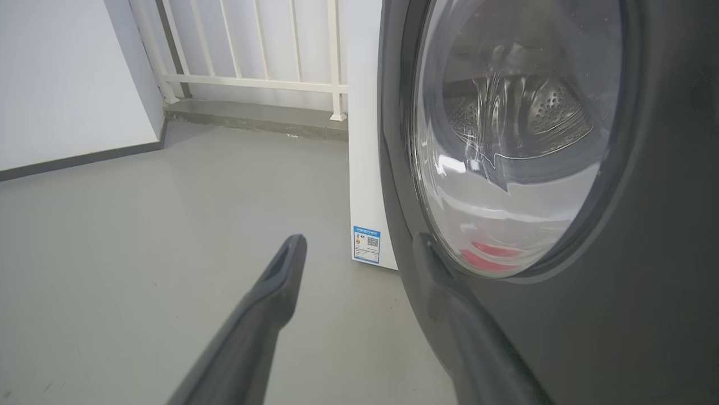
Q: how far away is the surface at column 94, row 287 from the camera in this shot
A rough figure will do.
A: 0.66 meters.
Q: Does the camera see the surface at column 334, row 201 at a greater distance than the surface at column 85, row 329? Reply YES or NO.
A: YES.
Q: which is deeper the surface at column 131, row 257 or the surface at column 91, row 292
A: The surface at column 131, row 257.
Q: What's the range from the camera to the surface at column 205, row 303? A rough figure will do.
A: 0.62 meters.
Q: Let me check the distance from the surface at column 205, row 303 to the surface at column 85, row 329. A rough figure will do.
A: 0.25 meters.
